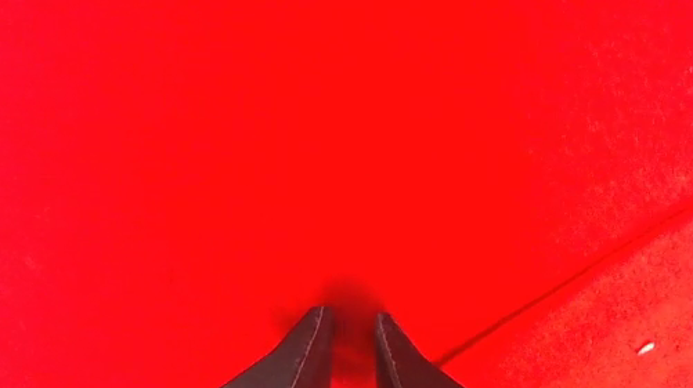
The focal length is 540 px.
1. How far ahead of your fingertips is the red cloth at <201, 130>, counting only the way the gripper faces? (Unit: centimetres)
Roughly 2.3 centimetres.
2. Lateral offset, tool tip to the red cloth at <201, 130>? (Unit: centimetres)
3.5 centimetres left, approximately.
